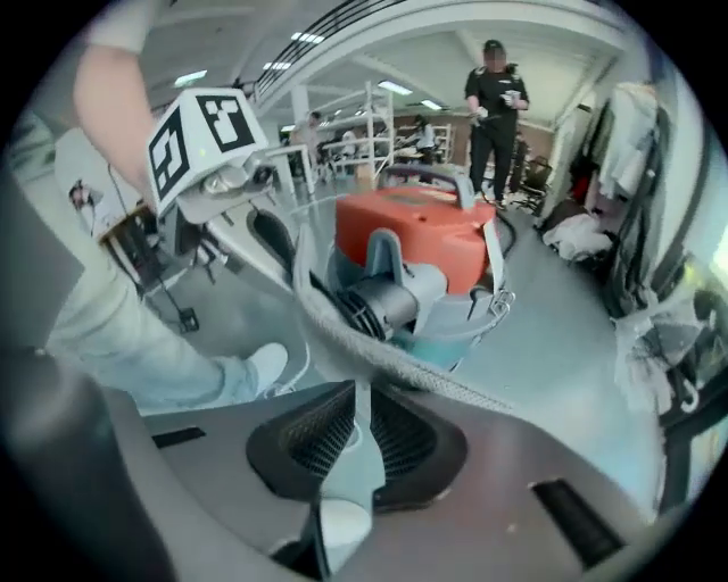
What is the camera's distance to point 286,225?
16.3 centimetres

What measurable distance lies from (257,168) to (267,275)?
0.093 m

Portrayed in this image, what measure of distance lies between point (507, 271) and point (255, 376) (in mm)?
1202

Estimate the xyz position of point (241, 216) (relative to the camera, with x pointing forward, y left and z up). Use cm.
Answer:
(11.8, 10.3, 6.7)

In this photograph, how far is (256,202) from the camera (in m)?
0.136

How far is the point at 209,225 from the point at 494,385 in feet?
2.186

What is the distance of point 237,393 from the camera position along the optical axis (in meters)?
0.339

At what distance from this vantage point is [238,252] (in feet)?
0.360

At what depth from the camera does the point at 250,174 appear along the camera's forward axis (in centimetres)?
11.1

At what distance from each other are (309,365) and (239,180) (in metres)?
0.521

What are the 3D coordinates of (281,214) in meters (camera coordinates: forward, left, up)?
(0.162, 0.088, 0.087)

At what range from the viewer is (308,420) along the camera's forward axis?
0.066m

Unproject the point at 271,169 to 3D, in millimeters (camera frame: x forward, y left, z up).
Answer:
(123, 84, 114)

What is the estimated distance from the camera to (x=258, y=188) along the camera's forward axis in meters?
0.134

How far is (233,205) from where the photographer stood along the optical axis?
11.3 centimetres

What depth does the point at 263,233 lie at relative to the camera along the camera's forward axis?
0.156 meters

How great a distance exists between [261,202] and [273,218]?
0.066 ft
